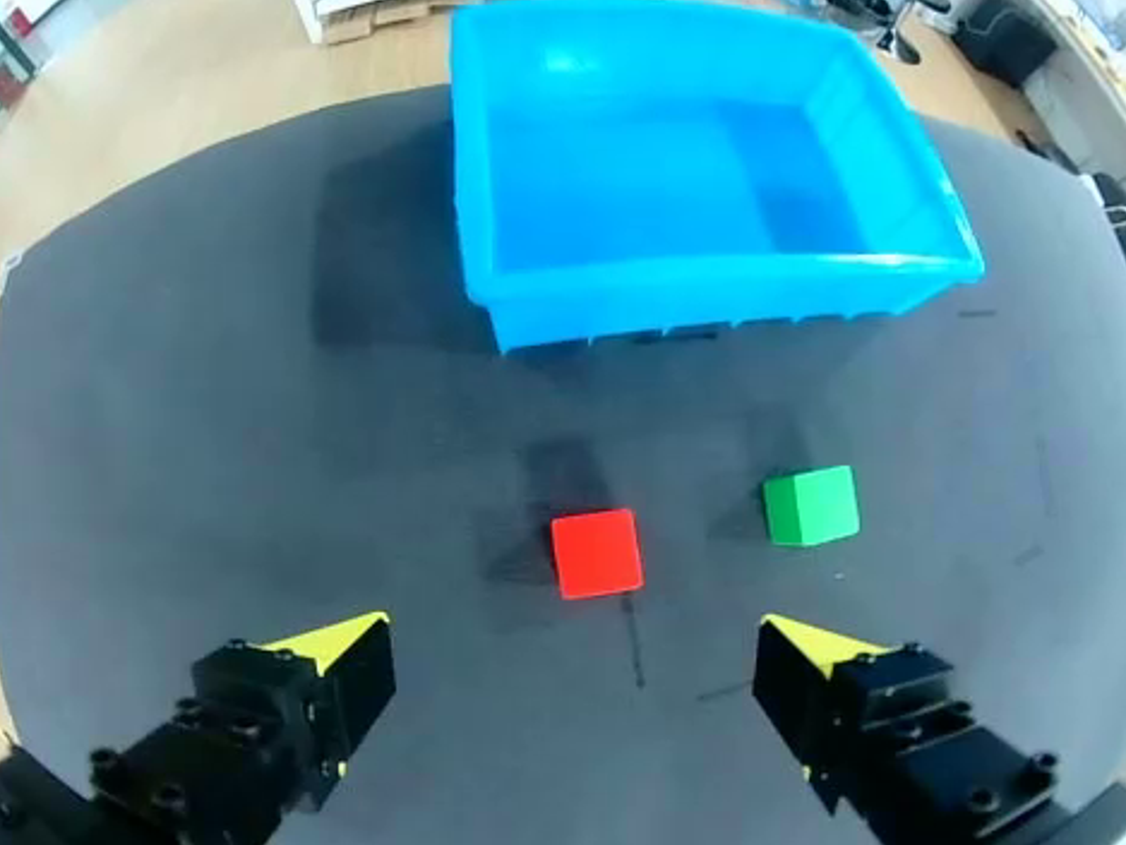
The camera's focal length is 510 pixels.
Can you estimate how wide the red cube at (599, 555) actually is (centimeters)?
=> I'd estimate 3.1 cm.
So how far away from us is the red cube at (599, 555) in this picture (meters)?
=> Looks like 0.177 m.
